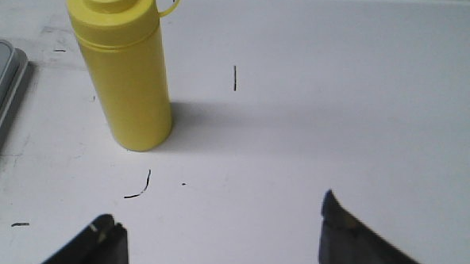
Fill the blank with right or left so the sentence is incorrect for the camera view: 'The gripper is not to the ___ of the bottle at column 114, row 15.'
(A) left
(B) right
(B) right

Which edge of the image, left or right, is the gripper closer to than the bottle at column 114, row 15 is?
(A) right
(B) left
(A) right

